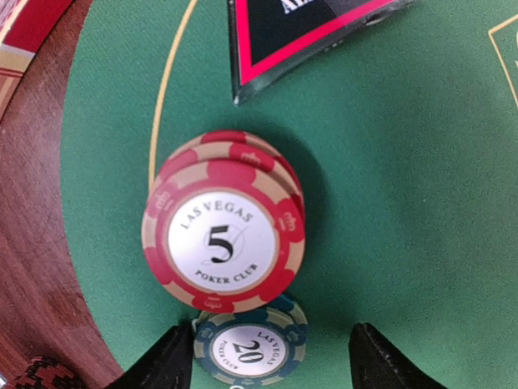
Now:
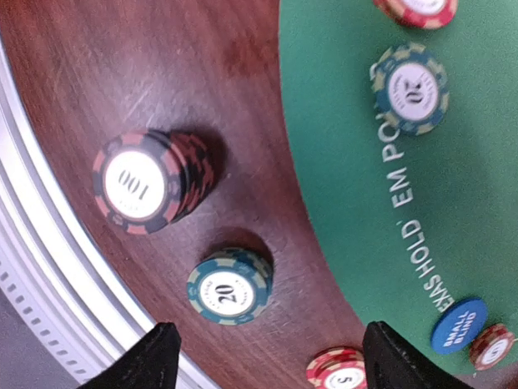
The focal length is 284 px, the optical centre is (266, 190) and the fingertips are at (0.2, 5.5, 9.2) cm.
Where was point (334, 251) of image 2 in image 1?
out of view
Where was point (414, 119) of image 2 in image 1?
[256, 375]
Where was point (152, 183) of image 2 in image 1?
out of view
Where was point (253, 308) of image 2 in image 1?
out of view
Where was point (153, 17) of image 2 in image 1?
out of view
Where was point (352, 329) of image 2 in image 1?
out of view
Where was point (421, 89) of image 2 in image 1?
[260, 349]
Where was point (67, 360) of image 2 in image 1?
out of view
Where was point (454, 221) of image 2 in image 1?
out of view
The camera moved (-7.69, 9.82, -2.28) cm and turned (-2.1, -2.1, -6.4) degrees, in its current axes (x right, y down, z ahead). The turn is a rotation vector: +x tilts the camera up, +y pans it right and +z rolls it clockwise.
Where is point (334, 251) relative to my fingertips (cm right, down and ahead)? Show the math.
Match in image 1: out of view, so can't triangulate
Depth ~ 13.9 cm
Right of the camera = (x - centre x) * depth / focal length = (334 - 266) * 13.9 / 284 = 3.3 cm
Down from the camera = (y - centre y) * depth / focal length = (251 - 190) * 13.9 / 284 = 3.0 cm
From the fingertips = (right, down, depth) - fingertips = (3.3, 3.0, 13.9) - (0.2, 5.5, 9.2) = (3.1, -2.5, 4.7) cm
Between the fingers? no
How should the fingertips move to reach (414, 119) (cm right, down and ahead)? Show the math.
Match in image 1: (256, 375)
Lens distortion: too large to triangulate
Depth ~ 11.7 cm
Right of the camera ~ 6.9 cm
Down from the camera ~ -3.3 cm
From the fingertips = (right, down, depth) - fingertips = (6.9, -3.3, 11.7) - (0.2, 5.5, 9.2) = (6.7, -8.8, 2.5) cm
Between the fingers? no
